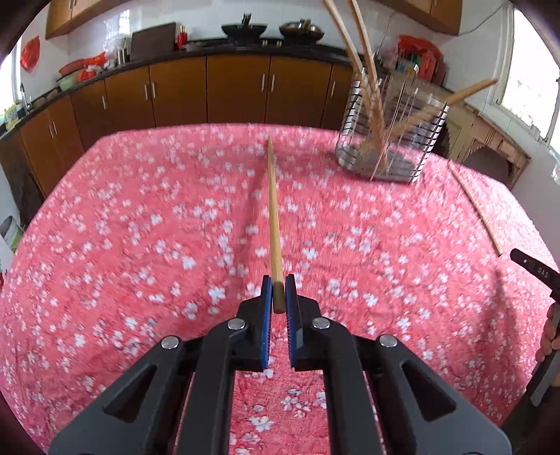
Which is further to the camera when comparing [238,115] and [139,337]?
[238,115]

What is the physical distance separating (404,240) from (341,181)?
102mm

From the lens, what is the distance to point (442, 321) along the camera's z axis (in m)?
0.133

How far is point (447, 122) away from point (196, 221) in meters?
1.032

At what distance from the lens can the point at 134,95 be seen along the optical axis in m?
0.952

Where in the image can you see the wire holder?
(390, 144)

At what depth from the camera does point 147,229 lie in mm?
168

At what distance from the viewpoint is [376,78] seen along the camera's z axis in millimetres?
176

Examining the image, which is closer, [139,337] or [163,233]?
[139,337]

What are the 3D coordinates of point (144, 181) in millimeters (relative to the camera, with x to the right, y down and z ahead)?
(-157, -53, 212)

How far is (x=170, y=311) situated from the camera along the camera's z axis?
0.124 m

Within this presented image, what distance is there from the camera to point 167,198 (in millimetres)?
197

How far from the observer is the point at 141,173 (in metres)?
0.222

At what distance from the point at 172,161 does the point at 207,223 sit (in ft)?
0.407

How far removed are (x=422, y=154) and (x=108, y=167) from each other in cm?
43.7

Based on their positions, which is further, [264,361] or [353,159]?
[353,159]

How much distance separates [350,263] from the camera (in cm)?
16.8

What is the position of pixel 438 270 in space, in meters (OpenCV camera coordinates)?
(0.158, 0.042, 0.171)
